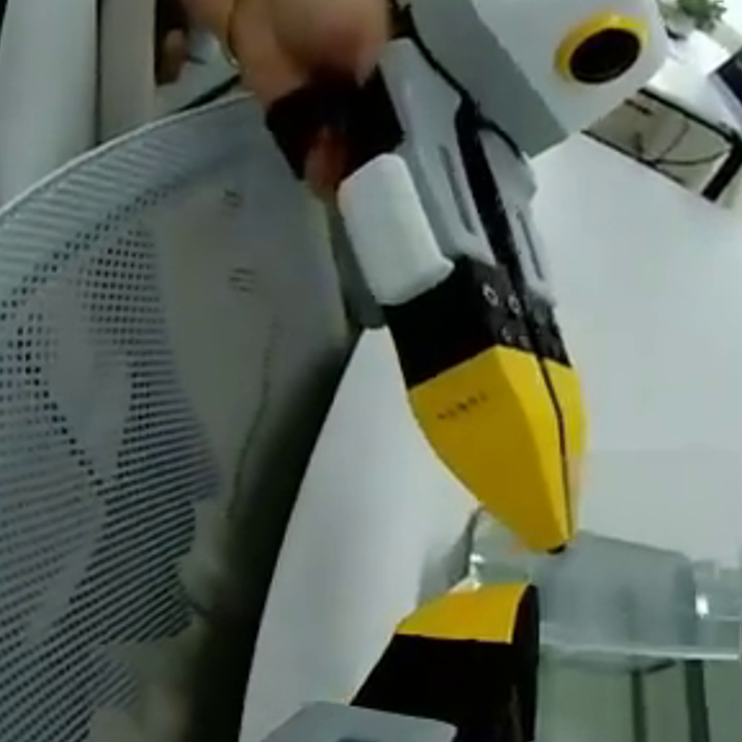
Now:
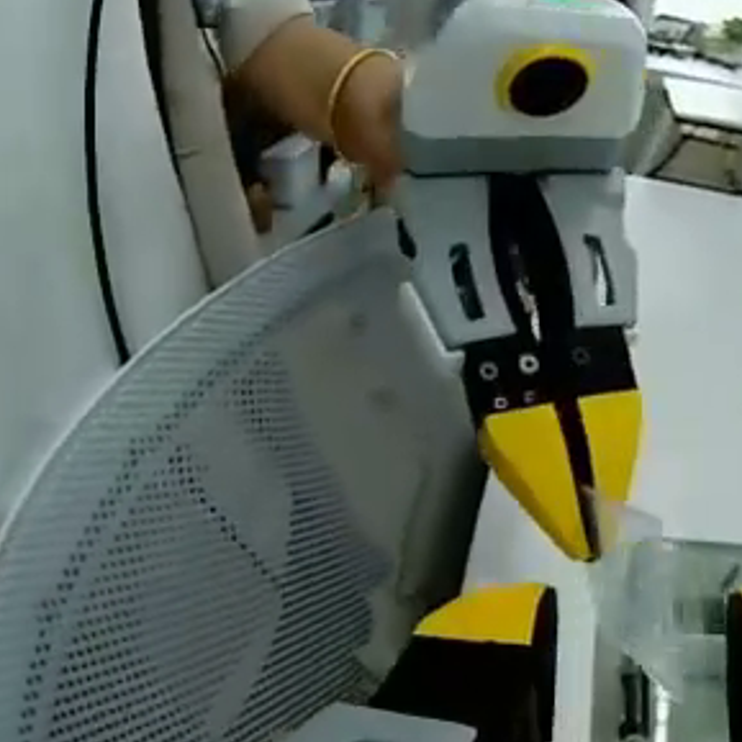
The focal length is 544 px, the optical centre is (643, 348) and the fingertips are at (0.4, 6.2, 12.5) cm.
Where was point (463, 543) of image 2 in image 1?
[296, 470]
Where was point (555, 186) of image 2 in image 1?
[494, 135]
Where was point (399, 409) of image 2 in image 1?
[256, 310]
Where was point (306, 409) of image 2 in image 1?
[161, 300]
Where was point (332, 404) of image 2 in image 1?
[192, 297]
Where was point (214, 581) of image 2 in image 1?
[42, 479]
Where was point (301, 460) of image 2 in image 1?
[148, 358]
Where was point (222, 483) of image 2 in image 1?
[62, 373]
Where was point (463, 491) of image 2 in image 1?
[304, 414]
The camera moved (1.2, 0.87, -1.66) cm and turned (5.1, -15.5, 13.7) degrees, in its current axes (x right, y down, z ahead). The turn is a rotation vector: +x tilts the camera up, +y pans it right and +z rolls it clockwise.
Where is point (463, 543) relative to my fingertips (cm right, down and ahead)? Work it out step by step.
Same point in image 1: (296, 470)
Lens distortion: too large to triangulate
Depth ≈ 29.4 cm
Right of the camera ≈ -10.6 cm
Down from the camera ≈ 11.5 cm
From the fingertips = (right, down, depth) − fingertips = (-10.6, 11.5, 29.4) − (0.4, 6.2, 12.5) = (-11.0, 5.3, 16.9) cm
Between the fingers? no
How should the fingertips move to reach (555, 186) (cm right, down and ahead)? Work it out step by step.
Same point in image 1: (494, 135)
Lens distortion: too large to triangulate
Depth ≈ 18.0 cm
Right of the camera ≈ -3.0 cm
Down from the camera ≈ -5.6 cm
From the fingertips = (right, down, depth) − fingertips = (-3.0, -5.6, 18.0) − (0.4, 6.2, 12.5) = (-3.4, -11.8, 5.5) cm
Between the fingers? no
